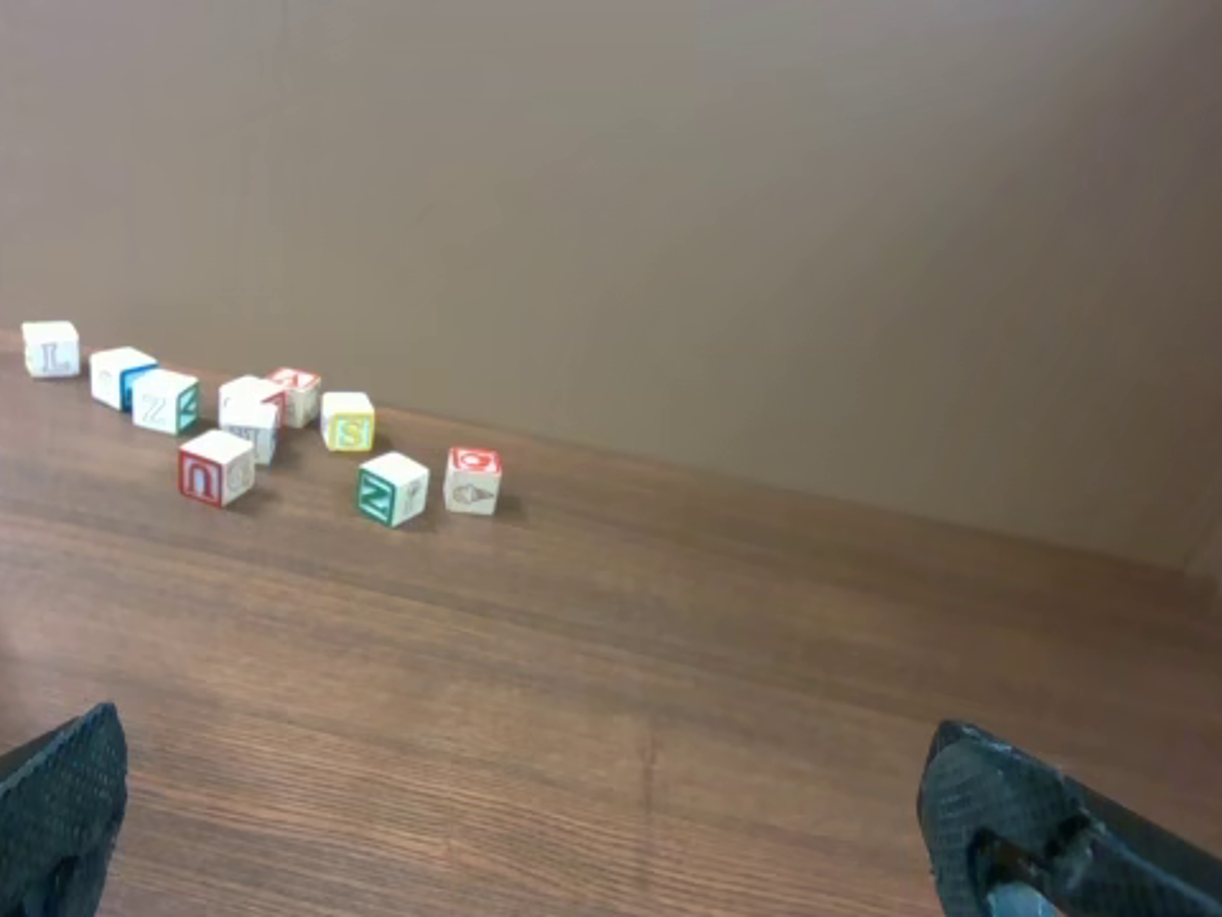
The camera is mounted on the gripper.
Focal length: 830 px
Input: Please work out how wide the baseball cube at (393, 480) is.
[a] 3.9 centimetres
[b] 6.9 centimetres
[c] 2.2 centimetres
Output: [a] 3.9 centimetres
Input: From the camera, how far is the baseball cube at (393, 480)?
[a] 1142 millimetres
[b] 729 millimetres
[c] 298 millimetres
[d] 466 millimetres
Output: [d] 466 millimetres
